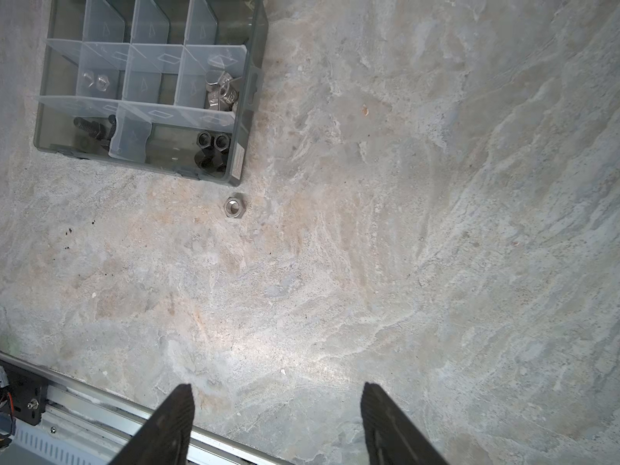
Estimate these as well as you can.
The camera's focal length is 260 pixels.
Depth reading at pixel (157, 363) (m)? 0.332 meters
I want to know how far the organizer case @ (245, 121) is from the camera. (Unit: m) 0.310 meters
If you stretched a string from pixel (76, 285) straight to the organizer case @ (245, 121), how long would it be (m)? 0.350 meters
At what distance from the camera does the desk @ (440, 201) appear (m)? 0.301 meters
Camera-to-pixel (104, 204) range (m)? 0.356 meters
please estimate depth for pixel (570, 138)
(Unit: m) 0.291 meters
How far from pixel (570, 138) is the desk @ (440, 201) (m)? 0.120 meters
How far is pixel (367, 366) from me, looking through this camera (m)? 0.300 meters
